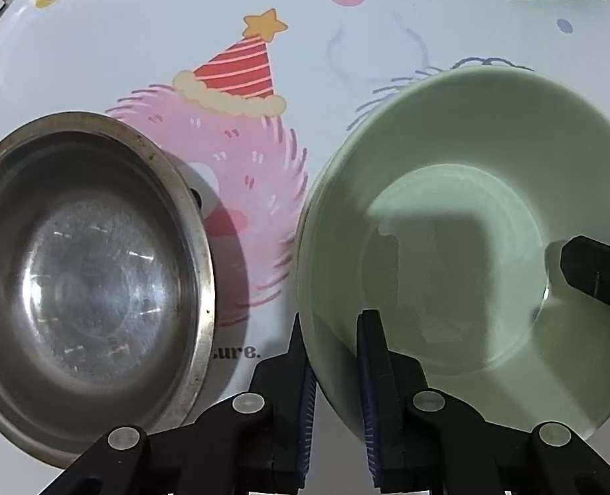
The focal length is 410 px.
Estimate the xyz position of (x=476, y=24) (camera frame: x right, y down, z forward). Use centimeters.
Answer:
(11.8, -15.6, 23.8)

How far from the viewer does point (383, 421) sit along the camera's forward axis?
0.244 feet

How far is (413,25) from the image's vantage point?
0.784 ft

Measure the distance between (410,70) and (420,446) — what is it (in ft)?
0.752

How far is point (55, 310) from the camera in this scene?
0.738 feet

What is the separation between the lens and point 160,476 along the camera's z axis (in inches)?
2.60

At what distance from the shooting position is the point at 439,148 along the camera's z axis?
13.6cm

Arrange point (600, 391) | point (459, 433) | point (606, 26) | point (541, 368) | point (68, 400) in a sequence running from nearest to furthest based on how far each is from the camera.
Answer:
point (459, 433) → point (600, 391) → point (541, 368) → point (68, 400) → point (606, 26)

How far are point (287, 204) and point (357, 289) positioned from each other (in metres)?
0.095

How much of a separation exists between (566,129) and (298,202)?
151mm

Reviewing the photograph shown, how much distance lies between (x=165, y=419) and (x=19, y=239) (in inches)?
5.91

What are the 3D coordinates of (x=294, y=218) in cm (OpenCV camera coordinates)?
(-0.6, -1.6, 23.0)

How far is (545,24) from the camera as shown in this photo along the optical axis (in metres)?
0.237

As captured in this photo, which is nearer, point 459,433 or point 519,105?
point 459,433

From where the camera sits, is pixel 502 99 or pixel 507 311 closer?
pixel 502 99

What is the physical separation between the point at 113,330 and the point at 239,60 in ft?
0.603

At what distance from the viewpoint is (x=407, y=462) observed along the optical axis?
2.56 inches

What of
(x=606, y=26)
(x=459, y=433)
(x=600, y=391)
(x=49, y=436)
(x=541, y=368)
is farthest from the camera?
(x=606, y=26)

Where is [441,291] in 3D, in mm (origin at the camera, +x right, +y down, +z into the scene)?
(54, 18, 156)

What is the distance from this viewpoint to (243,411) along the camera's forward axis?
76 millimetres

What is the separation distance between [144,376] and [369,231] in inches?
6.22

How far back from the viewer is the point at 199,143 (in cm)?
23.5

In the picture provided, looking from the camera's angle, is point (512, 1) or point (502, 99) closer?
point (502, 99)
